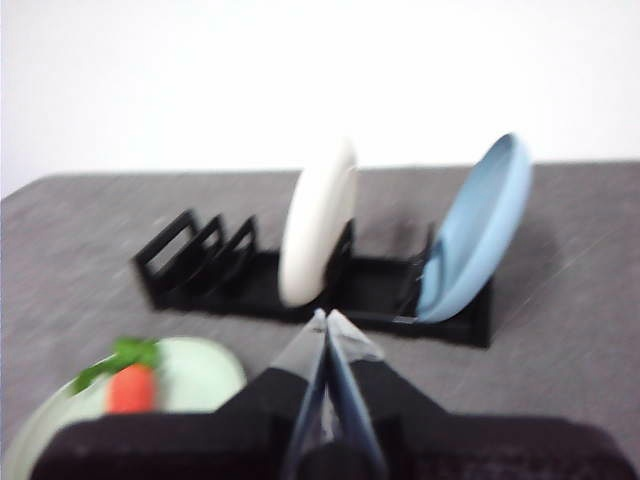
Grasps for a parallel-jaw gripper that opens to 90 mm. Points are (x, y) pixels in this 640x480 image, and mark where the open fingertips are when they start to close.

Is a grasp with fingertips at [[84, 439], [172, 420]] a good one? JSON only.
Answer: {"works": false, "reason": "slips"}

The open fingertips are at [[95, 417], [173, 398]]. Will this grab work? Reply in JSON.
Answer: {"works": true}

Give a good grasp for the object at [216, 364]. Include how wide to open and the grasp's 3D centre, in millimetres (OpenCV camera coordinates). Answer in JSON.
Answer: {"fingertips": [[98, 399], [179, 383]], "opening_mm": 79, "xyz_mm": [-186, 151, 445]}

